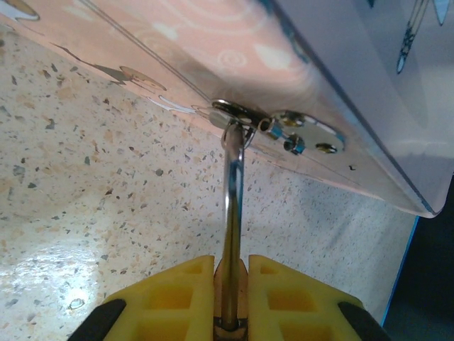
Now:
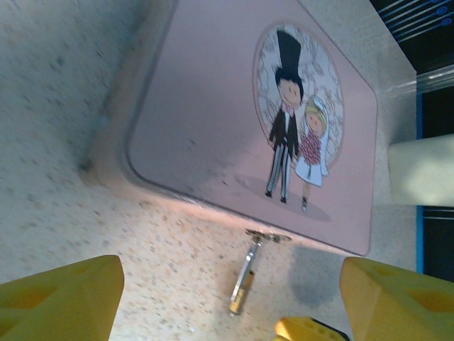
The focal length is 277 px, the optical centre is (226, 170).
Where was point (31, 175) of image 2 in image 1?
out of view
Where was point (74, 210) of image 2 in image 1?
out of view
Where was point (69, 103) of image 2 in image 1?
out of view
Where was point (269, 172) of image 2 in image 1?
out of view
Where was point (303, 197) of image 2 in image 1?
[411, 23]
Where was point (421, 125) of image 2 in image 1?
out of view
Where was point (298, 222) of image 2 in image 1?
[380, 98]
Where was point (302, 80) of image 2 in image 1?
out of view
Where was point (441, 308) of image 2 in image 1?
on the gripper
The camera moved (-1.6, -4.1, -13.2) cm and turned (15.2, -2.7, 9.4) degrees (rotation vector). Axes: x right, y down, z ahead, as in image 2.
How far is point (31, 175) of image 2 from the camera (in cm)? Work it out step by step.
Match in image 1: out of view, so can't triangulate
Estimated depth ≈ 16.5 cm
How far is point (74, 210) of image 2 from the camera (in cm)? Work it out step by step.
Match in image 1: out of view, so can't triangulate
Estimated depth ≈ 17.8 cm
